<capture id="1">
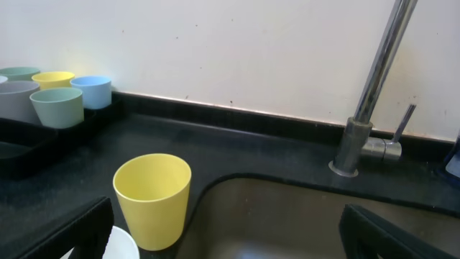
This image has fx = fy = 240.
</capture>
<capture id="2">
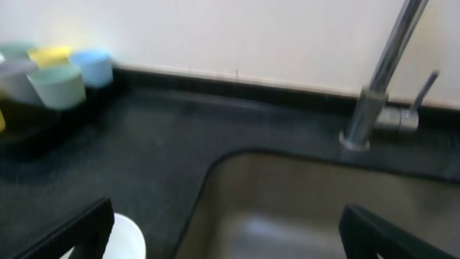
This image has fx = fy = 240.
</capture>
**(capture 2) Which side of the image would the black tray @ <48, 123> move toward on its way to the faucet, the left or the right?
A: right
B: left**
A

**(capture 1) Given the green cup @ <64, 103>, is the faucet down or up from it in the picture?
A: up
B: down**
B

